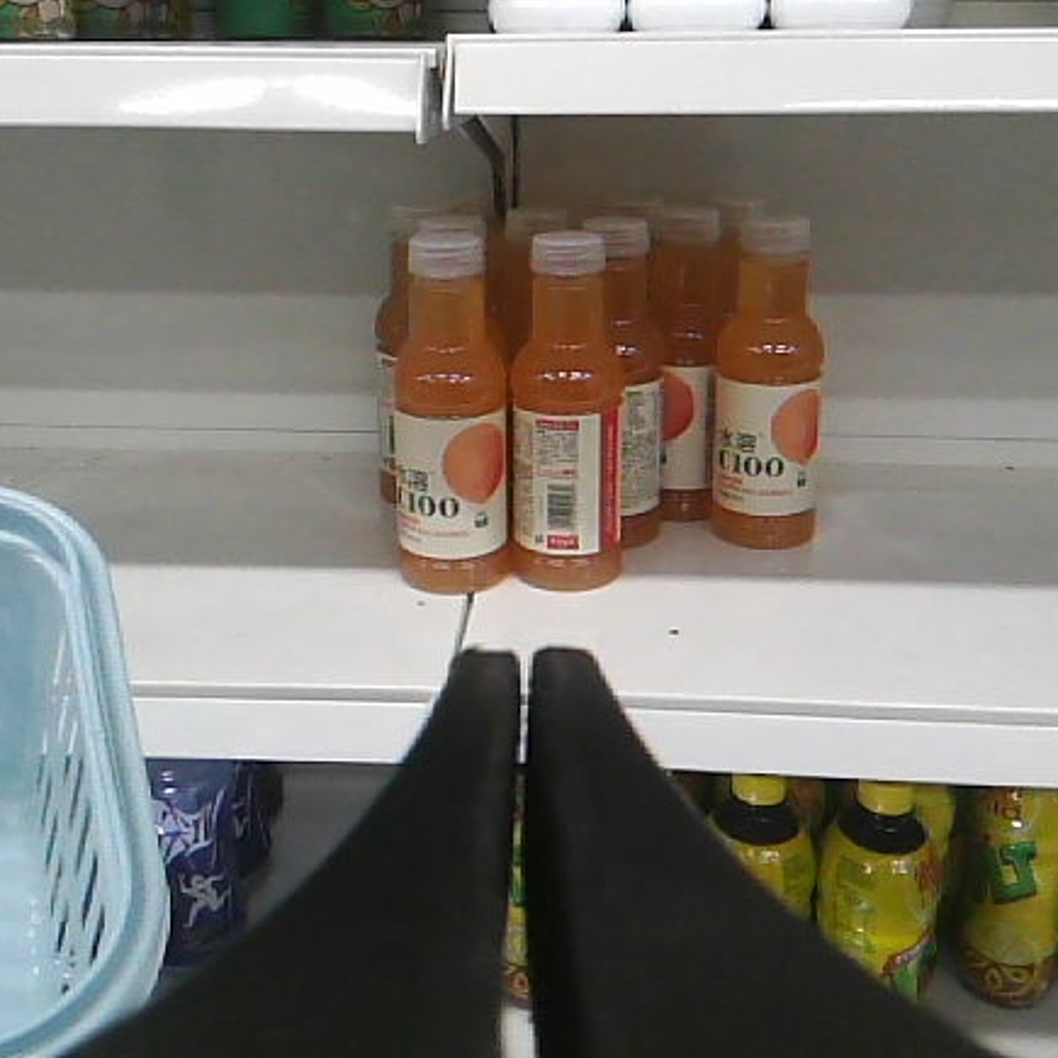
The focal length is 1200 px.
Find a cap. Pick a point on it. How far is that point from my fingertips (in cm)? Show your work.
Where the fingertips would meet: pixel (523, 739), depth ≈ 12.0 cm
Cap: pixel (563, 254), depth ≈ 63.1 cm
Ahead = object depth - fingertip depth = 63.1 - 12.0 = 51.1 cm
Right of the fingertips ≈ 2.1 cm
Down from the fingertips ≈ -12.7 cm
Straight-line distance = sqrt(ahead^2 + right^2 + down^2) = sqrt(51.1^2 + 2.1^2 + (-12.7)^2) = 52.7 cm
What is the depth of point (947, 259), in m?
0.831
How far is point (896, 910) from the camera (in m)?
0.664
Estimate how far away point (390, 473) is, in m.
0.792
